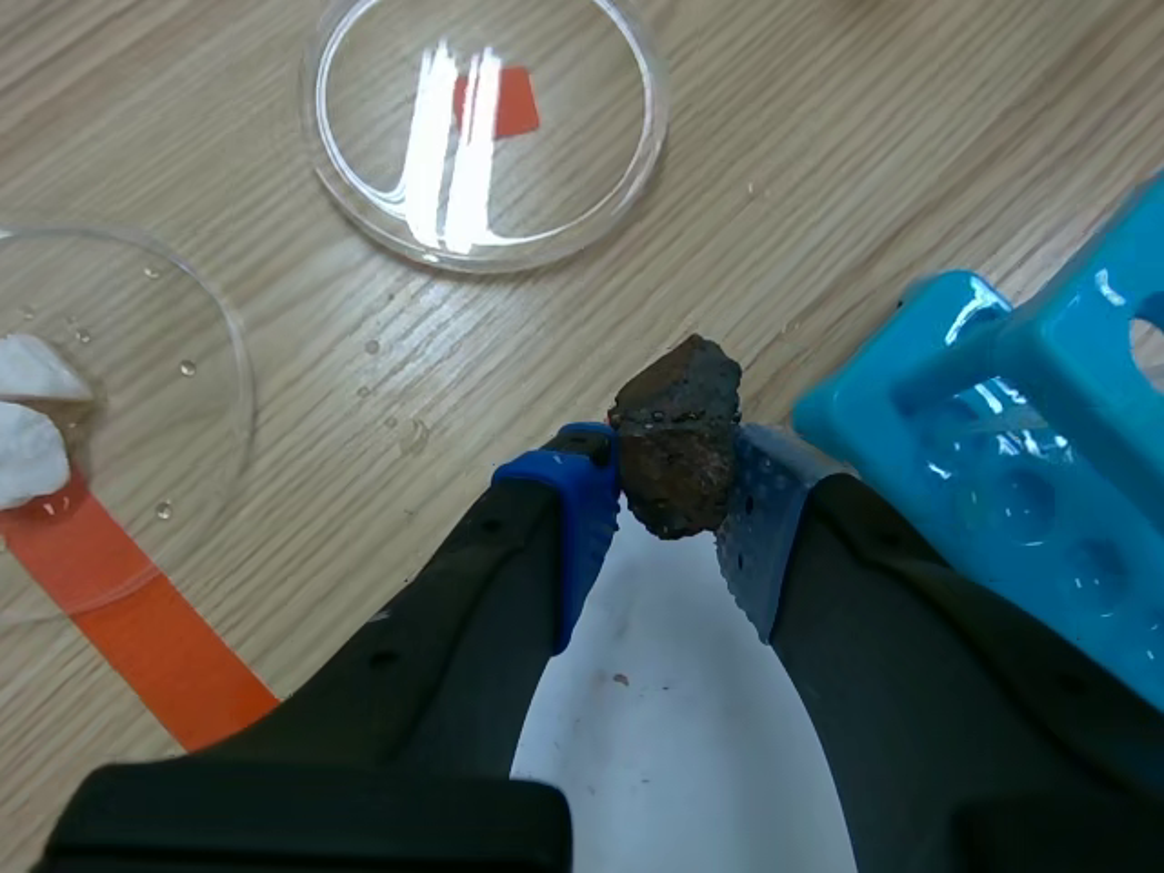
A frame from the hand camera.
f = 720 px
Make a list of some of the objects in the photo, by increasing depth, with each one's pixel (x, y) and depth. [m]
1. white cotton ball: [33, 457], 0.148 m
2. white cotton ball: [30, 368], 0.151 m
3. orange tape strip: [193, 684], 0.152 m
4. clear petri dish: [164, 448], 0.161 m
5. clear petri dish: [462, 135], 0.180 m

